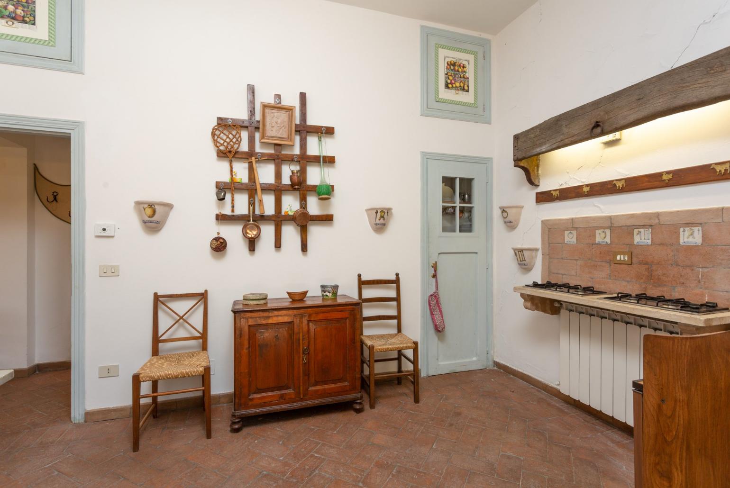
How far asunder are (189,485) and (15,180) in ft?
10.9

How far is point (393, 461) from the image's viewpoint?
6.49 ft

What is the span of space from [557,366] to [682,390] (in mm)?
1648

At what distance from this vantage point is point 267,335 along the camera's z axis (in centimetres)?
236

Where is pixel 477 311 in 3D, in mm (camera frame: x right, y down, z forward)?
(1142, 685, 3424)

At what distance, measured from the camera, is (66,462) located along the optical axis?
77.2 inches

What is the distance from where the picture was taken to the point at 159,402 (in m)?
2.56

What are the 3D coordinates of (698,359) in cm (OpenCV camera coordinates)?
(126, 44, 127)

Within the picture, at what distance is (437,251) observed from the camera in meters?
3.27

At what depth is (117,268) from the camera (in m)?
2.49

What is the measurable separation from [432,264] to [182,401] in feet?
7.82

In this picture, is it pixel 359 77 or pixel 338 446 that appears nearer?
pixel 338 446

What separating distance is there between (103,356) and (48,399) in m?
0.79

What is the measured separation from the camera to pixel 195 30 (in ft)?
8.68

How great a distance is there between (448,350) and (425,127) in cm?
219

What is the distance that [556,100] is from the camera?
2.81 meters

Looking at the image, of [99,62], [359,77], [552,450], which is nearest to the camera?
[552,450]

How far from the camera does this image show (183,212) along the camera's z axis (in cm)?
262

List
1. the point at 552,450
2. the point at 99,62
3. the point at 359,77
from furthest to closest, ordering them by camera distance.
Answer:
the point at 359,77 > the point at 99,62 > the point at 552,450

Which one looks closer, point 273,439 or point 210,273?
point 273,439

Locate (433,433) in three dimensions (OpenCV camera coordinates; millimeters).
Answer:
(461, 1275, 2271)

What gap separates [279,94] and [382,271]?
177cm

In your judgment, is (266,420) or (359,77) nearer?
(266,420)
